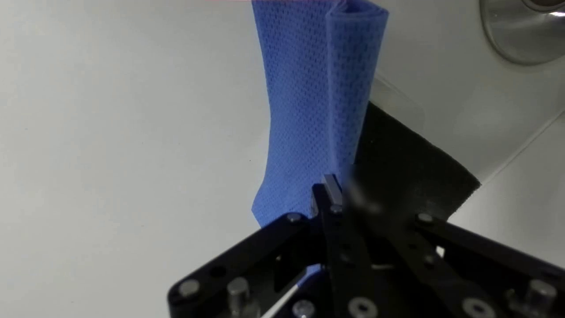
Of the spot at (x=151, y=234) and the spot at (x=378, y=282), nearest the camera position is the spot at (x=378, y=282).
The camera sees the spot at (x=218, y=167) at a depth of 12.9 inches.
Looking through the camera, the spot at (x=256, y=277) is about 3.8 inches away.
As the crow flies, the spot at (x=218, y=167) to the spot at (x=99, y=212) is 4.8 inches.
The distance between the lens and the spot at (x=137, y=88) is 10.9 inches.
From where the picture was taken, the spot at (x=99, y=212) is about 12.3 inches away.
